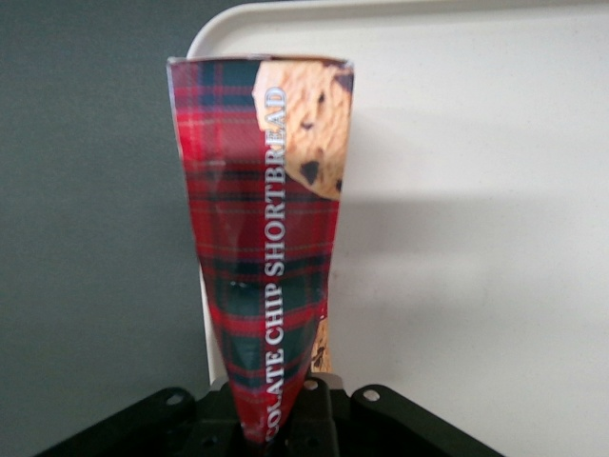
Can you tell if the box seen at (262, 229) is more than 50 millimeters away from the camera? (Y/N)
Y

The spot at pixel (241, 376) and the spot at pixel (442, 188): which one is nearer to the camera?
The spot at pixel (241, 376)

Please compare the spot at pixel (474, 291) and the spot at pixel (241, 353) and say which is nearer to the camera.
The spot at pixel (241, 353)

